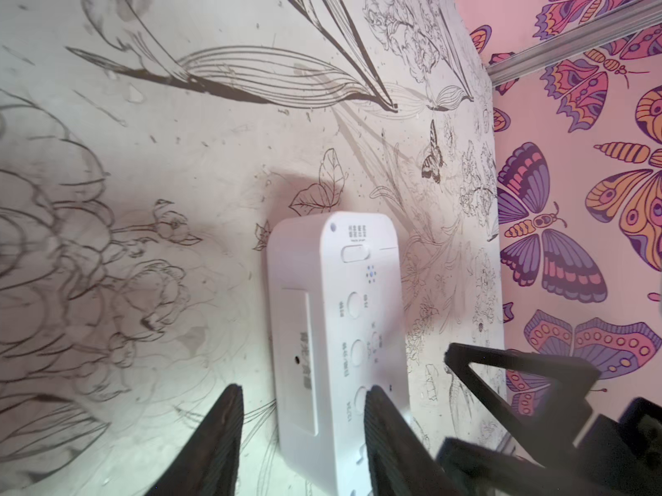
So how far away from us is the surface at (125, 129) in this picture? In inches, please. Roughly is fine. 4
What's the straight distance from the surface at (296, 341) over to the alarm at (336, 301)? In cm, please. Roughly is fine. 3
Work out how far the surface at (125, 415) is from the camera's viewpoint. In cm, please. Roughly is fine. 10
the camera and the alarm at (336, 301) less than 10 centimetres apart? No
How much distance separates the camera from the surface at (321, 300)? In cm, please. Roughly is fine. 13
